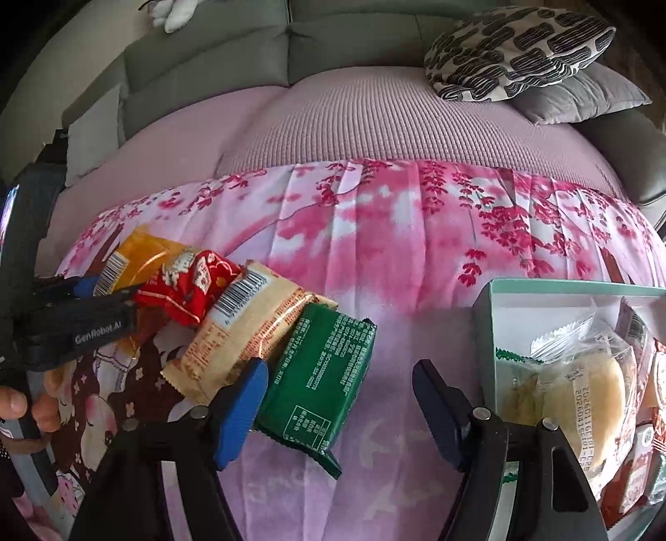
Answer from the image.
The point at (326,304) lies at roughly 0.15 m from the camera.
The depth gap between the point at (134,340) and the farther point at (255,96) is 0.36 m.
The range from the camera to the point at (439,118) is 0.27 m.
The range from the camera to the point at (219,144) is 0.38 m.
The z-distance from the camera to the point at (352,268) is 0.17 m.
Between the point at (255,96) and the point at (352,268), the distance is 0.68 m.
The scene depth at the point at (364,236) is 0.19 m.
A string stretched from the point at (364,236) to the point at (134,340) would measure 0.21 m.
